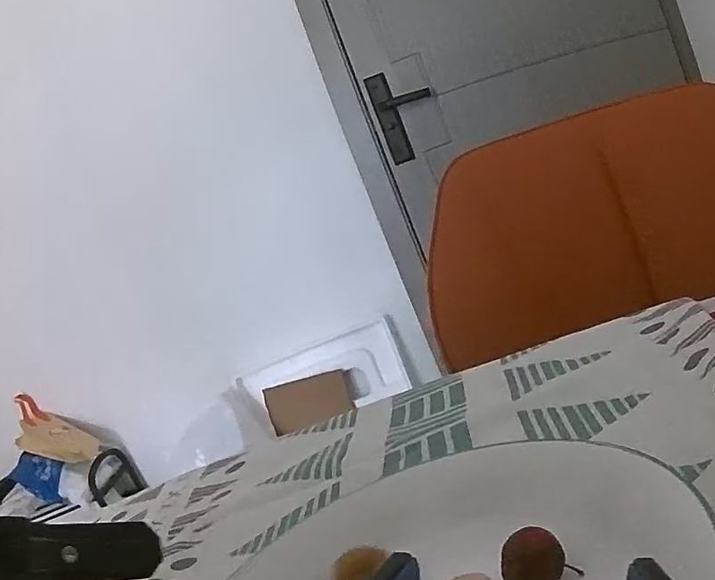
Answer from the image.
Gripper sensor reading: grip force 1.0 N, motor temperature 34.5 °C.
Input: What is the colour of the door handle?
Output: The door handle is black.
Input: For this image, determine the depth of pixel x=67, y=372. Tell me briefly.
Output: Close to 192 cm.
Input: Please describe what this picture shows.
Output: The picture shows a white plate holding small round items on a patterned tablecloth, with an orange chair, a grey door and a white wall behind the table.
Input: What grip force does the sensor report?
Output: The grip force is 1.0 N.
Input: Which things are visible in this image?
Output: A plate, small round items, a patterned tablecloth, a chair, a door, a wall and a piece of brown cardboard are visible.
